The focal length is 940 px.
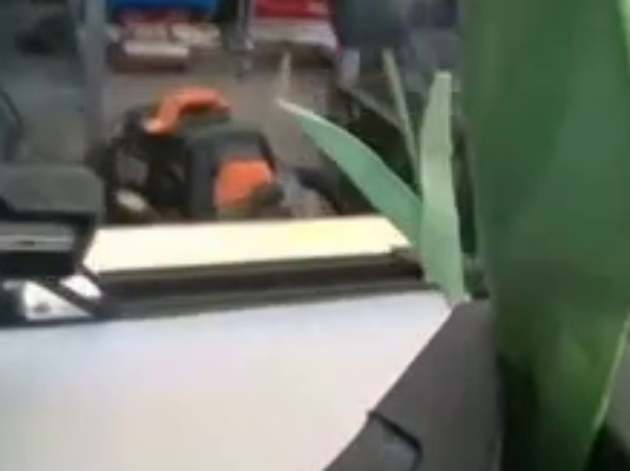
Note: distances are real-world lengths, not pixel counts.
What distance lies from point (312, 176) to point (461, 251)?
2.135 metres

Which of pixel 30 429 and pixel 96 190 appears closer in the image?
pixel 96 190

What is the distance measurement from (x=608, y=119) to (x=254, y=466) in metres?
0.499

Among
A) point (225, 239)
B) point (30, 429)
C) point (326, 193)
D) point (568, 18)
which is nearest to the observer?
point (568, 18)

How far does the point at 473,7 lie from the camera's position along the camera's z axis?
7.7 cm

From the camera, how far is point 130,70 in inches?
152.18

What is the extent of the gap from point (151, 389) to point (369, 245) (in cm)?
26.2

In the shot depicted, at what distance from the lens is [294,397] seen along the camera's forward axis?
1.984 feet

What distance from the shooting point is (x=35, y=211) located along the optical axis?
30.4 centimetres

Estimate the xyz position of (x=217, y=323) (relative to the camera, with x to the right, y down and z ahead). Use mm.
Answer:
(-66, 61, 674)

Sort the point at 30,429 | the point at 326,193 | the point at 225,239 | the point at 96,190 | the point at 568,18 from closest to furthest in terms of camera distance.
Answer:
the point at 568,18 → the point at 96,190 → the point at 30,429 → the point at 225,239 → the point at 326,193

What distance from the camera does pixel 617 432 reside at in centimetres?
7.2

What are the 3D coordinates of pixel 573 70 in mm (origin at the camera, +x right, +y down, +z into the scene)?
(21, -13, 72)

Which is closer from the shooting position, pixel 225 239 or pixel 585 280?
pixel 585 280

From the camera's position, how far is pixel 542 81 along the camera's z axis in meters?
0.074

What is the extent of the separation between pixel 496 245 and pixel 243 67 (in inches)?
159.38

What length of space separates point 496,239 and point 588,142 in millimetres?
13

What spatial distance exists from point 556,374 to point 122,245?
71.1 cm

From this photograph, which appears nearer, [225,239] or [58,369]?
[58,369]

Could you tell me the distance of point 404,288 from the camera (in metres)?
0.733

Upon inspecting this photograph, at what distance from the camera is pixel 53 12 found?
3125 millimetres

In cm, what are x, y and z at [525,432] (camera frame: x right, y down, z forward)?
(2.0, 1.8, 8.5)

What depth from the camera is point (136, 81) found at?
3727mm
